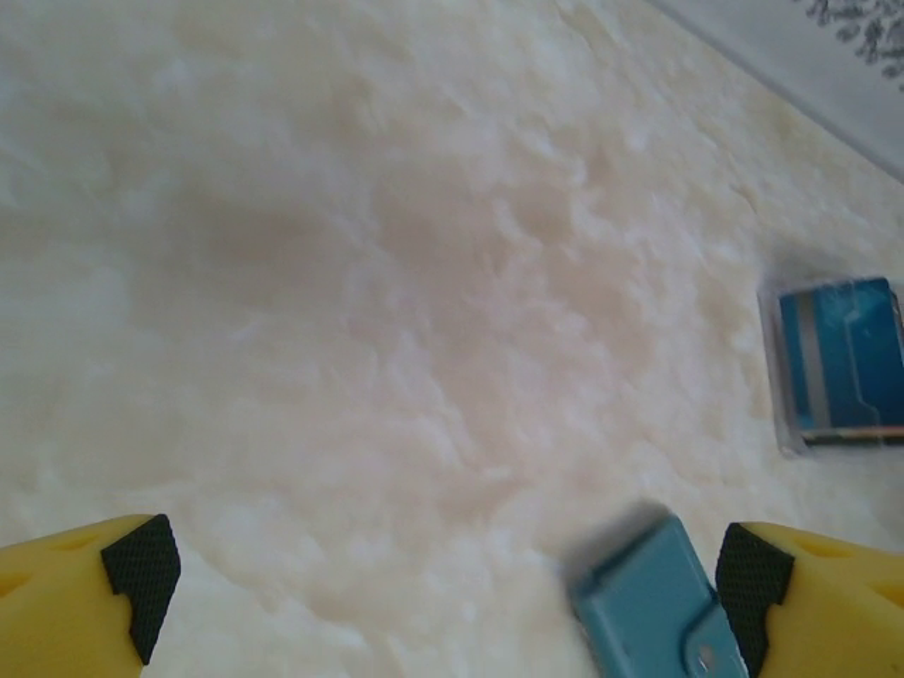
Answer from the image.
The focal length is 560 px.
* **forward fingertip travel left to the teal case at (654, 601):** 0.10 metres
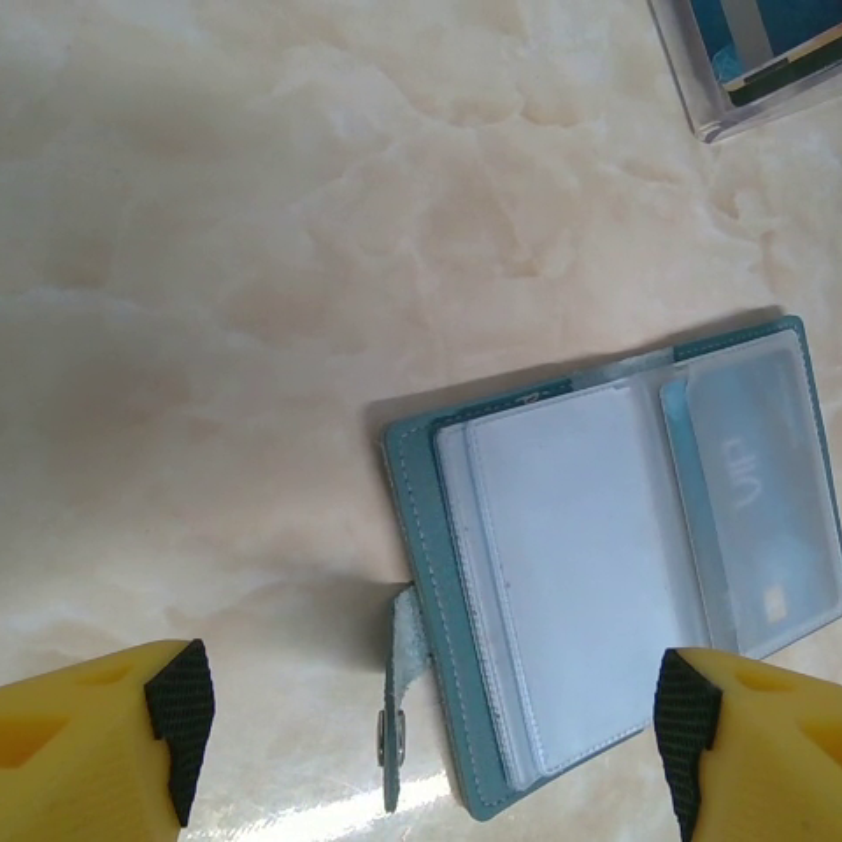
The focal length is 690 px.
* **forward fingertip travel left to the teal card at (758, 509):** 0.11 metres
